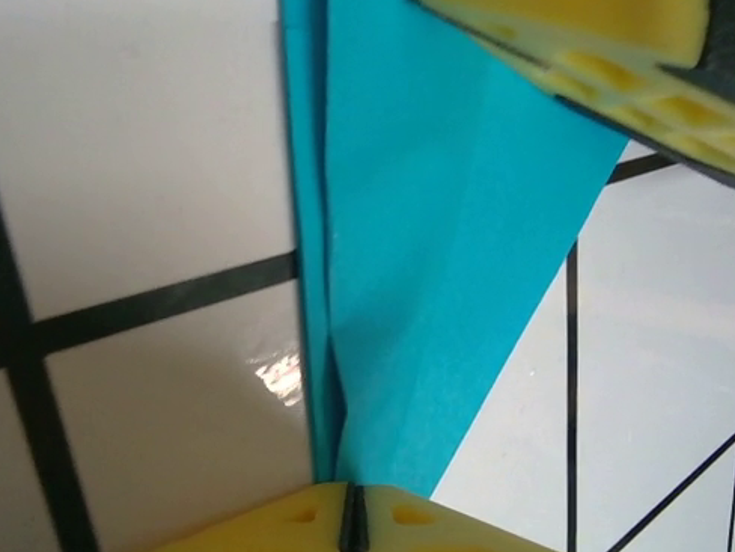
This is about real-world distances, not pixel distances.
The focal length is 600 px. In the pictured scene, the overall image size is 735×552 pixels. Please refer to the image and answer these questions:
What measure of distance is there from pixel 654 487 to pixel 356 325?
0.126 m

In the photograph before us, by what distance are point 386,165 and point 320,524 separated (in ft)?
0.162

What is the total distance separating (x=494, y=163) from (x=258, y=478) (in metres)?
0.063

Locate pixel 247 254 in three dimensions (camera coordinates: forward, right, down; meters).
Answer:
(0.077, -0.016, -0.003)

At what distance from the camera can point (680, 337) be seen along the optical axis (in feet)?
0.533

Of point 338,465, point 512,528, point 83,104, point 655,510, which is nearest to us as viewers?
point 83,104

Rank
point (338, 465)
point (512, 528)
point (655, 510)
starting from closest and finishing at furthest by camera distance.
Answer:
point (338, 465)
point (512, 528)
point (655, 510)

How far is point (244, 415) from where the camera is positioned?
0.080 m

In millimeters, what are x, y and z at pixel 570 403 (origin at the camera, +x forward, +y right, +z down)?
(132, 45, 28)

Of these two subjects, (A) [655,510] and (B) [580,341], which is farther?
(A) [655,510]

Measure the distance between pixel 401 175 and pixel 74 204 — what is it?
44 millimetres

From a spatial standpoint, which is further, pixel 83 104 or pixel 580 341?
pixel 580 341

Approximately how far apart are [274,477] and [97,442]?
0.027 m

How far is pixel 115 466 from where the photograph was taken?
69 mm

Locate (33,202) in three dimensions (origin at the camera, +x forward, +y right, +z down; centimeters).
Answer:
(6.0, -3.4, -0.8)

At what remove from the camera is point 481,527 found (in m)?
0.075

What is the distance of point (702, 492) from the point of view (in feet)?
0.630

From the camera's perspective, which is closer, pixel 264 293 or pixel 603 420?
pixel 264 293

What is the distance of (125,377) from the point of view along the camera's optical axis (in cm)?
6.9

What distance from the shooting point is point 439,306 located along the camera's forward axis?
0.098 metres

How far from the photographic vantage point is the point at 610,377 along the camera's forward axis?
0.142 metres

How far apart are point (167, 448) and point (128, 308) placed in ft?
0.063

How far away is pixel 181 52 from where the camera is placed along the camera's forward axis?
6.8 cm
